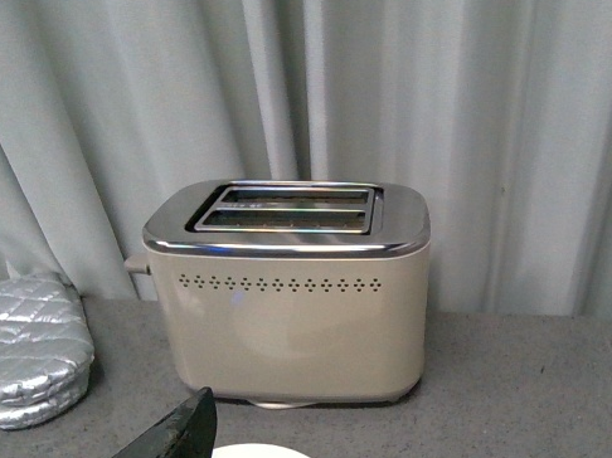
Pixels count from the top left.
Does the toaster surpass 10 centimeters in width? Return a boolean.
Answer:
true
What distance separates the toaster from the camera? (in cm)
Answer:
42 centimeters
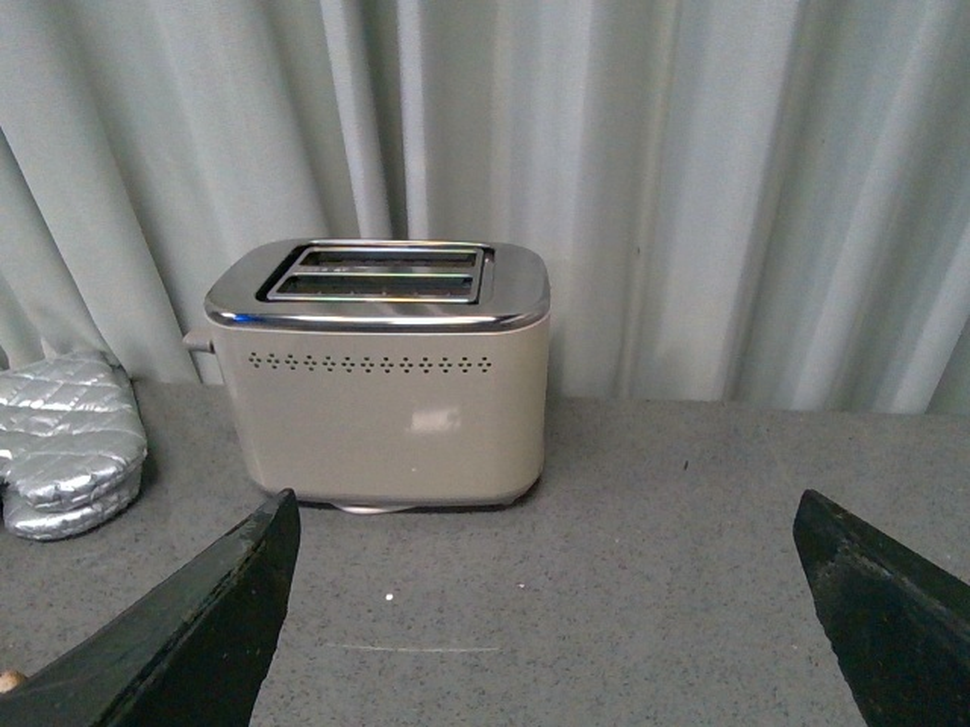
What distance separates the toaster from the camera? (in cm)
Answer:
41 centimeters
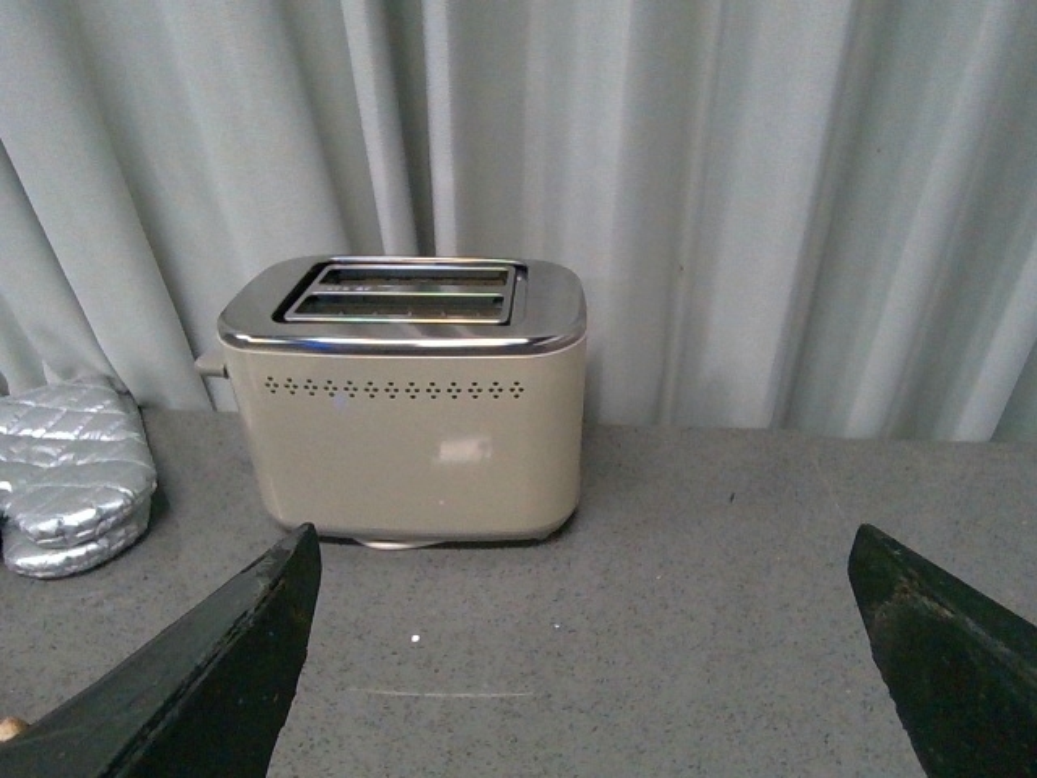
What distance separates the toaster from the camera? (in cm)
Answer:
41 centimeters
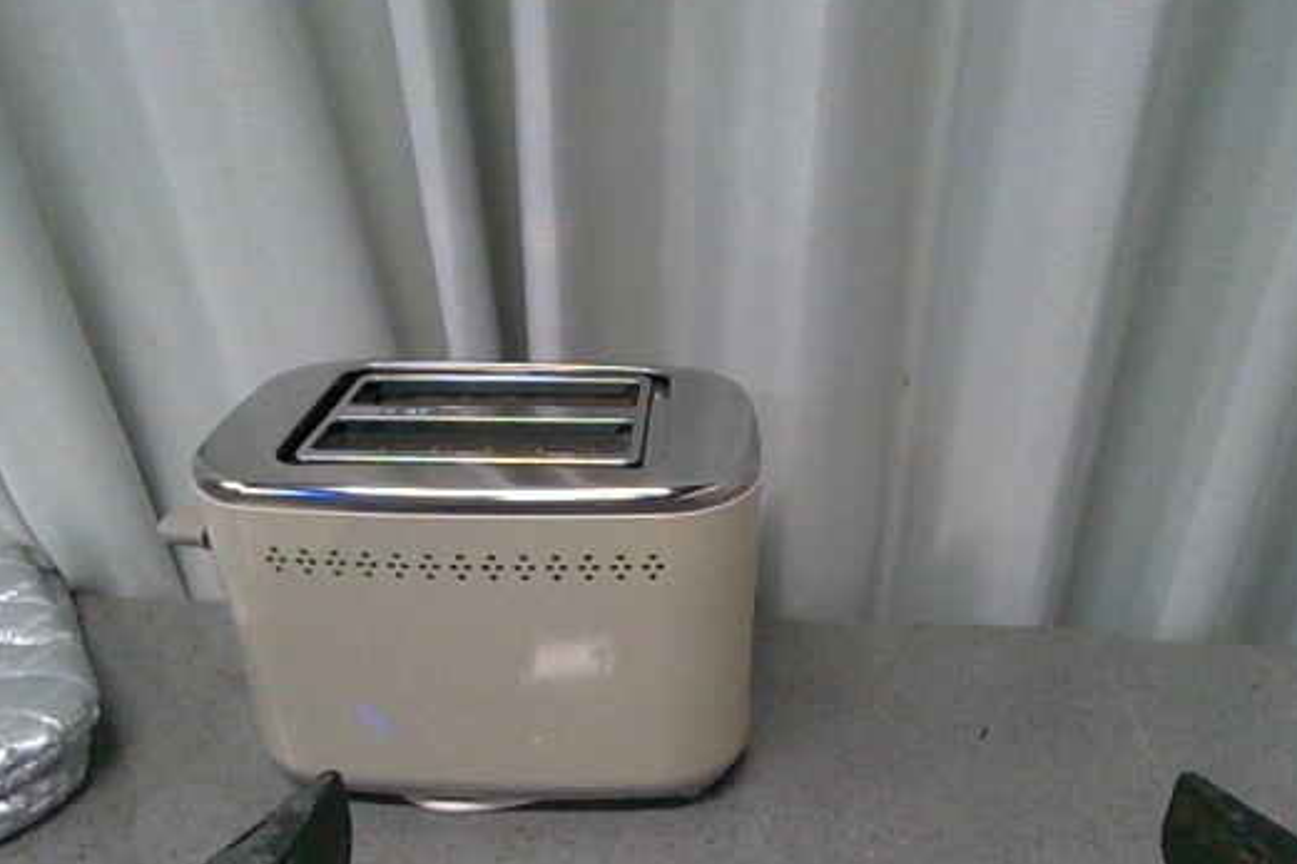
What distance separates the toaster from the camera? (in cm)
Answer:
41 centimeters
